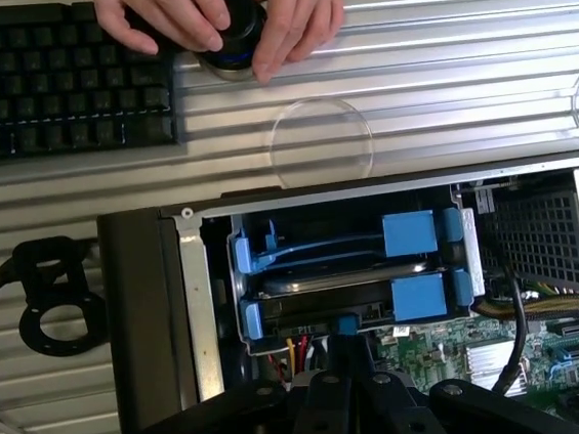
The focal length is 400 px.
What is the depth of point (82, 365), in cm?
33.3
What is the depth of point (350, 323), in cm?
19.3
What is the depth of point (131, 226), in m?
0.177
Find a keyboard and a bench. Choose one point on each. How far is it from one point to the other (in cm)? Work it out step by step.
Keyboard: at (78, 81), depth ≈ 32.1 cm
Bench: at (452, 71), depth ≈ 38.2 cm
Difference in the image plane ≈ 32.1 cm
Depth difference = 38.2 − 32.1 = 6.1 cm
Straight-line distance = √(difference in the image plane² + depth difference²) = √(32.1² + 6.1²) = 32.7 cm
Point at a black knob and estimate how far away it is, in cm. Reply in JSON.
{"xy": [237, 30], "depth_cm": 30.9}
